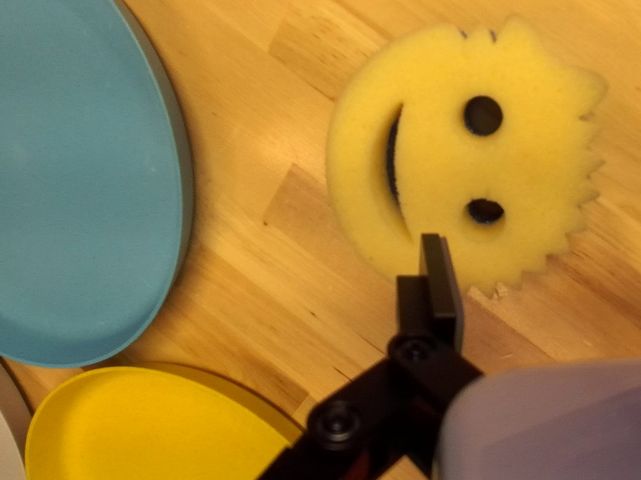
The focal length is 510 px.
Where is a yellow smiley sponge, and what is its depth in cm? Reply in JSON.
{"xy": [514, 164], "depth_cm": 17.8}
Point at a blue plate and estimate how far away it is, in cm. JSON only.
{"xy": [46, 174], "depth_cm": 29.1}
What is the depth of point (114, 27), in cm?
24.8
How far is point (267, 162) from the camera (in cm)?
24.9
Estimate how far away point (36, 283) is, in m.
0.32
